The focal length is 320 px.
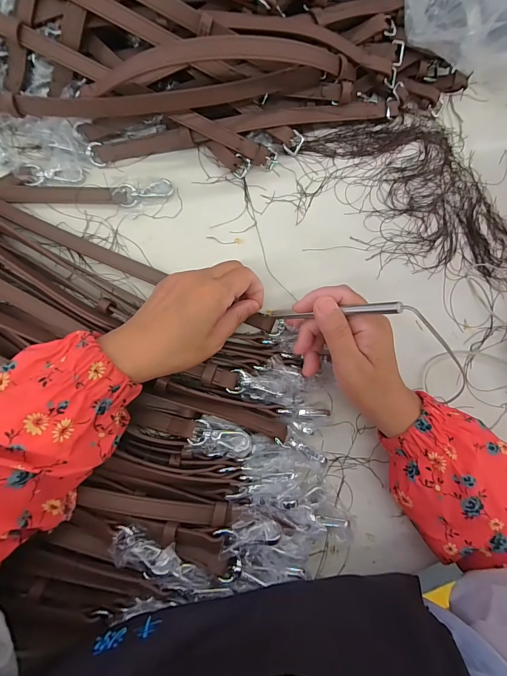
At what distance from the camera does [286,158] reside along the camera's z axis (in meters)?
0.340

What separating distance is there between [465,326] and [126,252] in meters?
0.371

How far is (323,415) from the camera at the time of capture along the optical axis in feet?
1.020

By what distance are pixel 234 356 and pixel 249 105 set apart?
25.5 cm

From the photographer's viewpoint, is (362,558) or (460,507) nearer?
(460,507)

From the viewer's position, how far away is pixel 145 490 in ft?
0.955

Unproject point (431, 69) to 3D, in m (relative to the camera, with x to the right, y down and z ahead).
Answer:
(0.210, -0.317, 0.333)

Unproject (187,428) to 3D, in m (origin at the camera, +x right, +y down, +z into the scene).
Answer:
(-0.056, 0.078, 0.299)

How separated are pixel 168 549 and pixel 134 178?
334 millimetres

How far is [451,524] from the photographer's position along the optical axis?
10.19 inches

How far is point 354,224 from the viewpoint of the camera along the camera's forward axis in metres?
0.338

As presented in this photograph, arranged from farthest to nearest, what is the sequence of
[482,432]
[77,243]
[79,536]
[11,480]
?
1. [77,243]
2. [79,536]
3. [482,432]
4. [11,480]

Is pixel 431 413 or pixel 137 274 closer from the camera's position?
pixel 431 413

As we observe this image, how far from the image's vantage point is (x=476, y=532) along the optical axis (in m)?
0.255

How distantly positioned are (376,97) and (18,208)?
40.5 cm

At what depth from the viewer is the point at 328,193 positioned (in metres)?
0.340

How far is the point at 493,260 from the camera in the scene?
0.328 m

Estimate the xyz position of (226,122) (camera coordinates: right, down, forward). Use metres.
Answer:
(-0.025, -0.219, 0.309)

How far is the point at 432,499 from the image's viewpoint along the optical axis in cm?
25.6

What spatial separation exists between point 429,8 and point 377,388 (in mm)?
399

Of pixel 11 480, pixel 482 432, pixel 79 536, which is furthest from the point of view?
pixel 79 536

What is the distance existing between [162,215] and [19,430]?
0.742 feet

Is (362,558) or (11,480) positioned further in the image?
(362,558)
